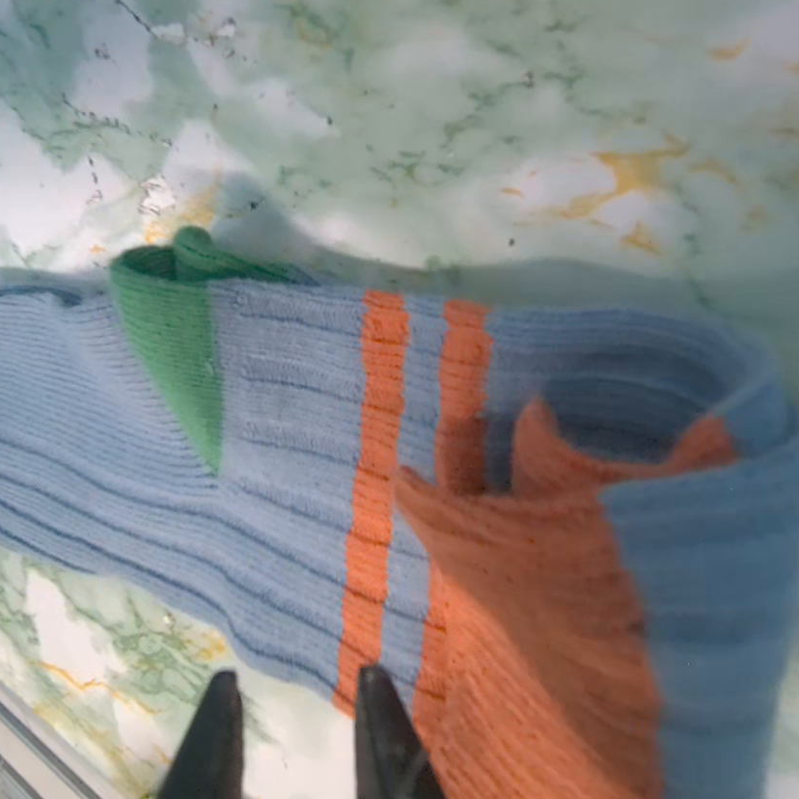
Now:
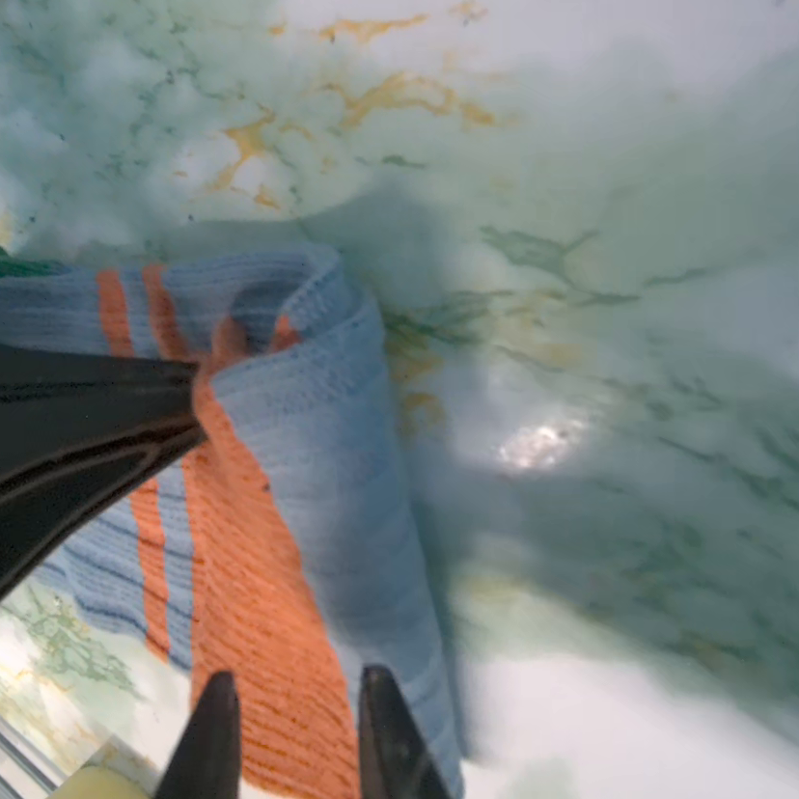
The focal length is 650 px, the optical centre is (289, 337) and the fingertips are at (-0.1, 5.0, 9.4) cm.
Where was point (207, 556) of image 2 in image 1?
[466, 646]
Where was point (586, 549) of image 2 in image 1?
out of view
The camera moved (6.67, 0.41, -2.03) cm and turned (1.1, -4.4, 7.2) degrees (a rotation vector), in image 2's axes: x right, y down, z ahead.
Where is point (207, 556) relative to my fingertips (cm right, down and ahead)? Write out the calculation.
Same point in image 1: (466, 646)
Lens distortion: small
Without the rotation = (466, 646) rotated by (-1.1, 4.4, -7.2) degrees = (563, 641)
Parallax in x = 563 - 207 = 356 px
Pixels from centre = 563 - 289 = 274 px
Depth = (focal length * move right - pixels from centre * move ahead) / parallax = (650 * 6.67 - 274 * (-2.03)) / 356 = (4335.5 - (-556.22)) / 356 = 4891.72 / 356 = 13.7 cm
Right of the camera ~ -1.8 cm
Down from the camera ~ 4.4 cm
From the fingertips = (right, down, depth) - fingertips = (-1.8, 4.4, 13.7) - (-0.1, 5.0, 9.4) = (-1.7, -0.6, 4.3) cm
Would closing now pinch that exact spot? no
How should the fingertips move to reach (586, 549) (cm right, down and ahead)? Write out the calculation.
Same point in image 1: out of view, so can't triangulate
Depth by eye ~ 10.0 cm
Right of the camera ~ 4.5 cm
Down from the camera ~ 3.1 cm
From the fingertips = (right, down, depth) - fingertips = (4.5, 3.1, 10.0) - (-0.1, 5.0, 9.4) = (4.6, -1.9, 0.6) cm
Would closing now pinch that exact spot? maybe
